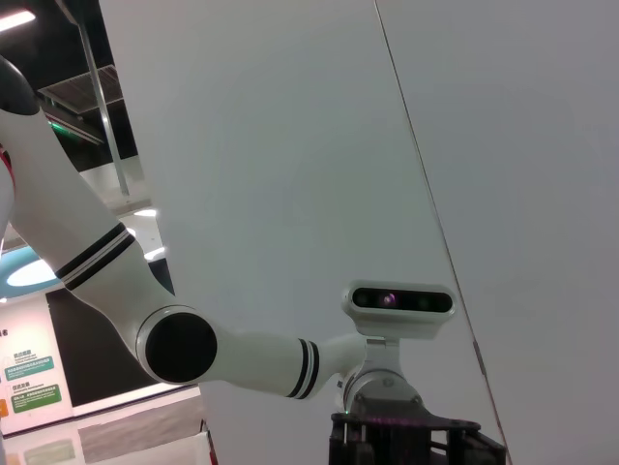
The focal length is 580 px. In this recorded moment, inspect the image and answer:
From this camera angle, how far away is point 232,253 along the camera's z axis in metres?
0.829

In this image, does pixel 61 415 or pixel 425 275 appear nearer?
pixel 425 275

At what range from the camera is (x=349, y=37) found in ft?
2.713

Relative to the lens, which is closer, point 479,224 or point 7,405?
point 479,224

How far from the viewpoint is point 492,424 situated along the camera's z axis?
0.782 m

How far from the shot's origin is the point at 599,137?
775 millimetres

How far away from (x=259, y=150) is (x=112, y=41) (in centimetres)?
27.9

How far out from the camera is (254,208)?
32.67 inches

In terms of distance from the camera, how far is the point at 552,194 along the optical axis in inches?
30.75

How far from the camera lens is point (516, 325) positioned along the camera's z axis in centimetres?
78.1

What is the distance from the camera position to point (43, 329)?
19.086ft

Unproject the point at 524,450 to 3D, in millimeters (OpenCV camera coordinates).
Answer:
(274, 284, 776)

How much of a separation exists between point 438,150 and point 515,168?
4.05 inches

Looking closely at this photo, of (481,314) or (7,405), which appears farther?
(7,405)

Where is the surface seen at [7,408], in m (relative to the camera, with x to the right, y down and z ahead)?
(-2.902, 1.633, 5.555)

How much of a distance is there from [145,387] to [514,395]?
530.9cm

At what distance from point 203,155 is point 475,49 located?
404mm

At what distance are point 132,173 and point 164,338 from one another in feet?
14.205

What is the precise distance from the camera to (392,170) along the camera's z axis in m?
0.810

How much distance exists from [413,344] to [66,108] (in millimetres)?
4115

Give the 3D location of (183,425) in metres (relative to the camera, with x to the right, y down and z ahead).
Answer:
(-1.009, 1.452, 4.483)
